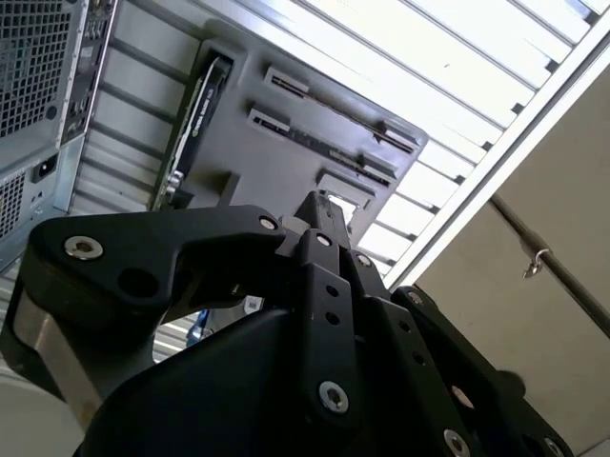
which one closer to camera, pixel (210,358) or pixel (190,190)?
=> Pixel (210,358)
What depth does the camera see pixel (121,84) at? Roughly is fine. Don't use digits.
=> Thirty-three centimetres
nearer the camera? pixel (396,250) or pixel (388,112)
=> Pixel (388,112)
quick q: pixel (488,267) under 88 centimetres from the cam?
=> No
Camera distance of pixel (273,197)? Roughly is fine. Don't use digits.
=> Thirty-eight centimetres
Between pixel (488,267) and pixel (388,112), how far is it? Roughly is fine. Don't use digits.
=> One hundred thirty-two centimetres
